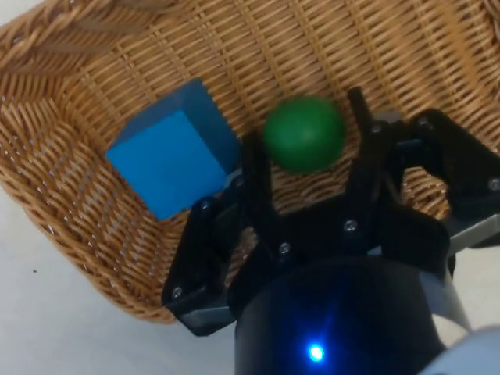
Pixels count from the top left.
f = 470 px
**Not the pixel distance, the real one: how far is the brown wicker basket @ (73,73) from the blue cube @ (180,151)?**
0.092 m.

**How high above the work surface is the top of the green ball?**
0.070 m.

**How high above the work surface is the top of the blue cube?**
0.072 m.

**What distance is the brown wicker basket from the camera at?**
0.277 m.

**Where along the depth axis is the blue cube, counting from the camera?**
0.237 m.

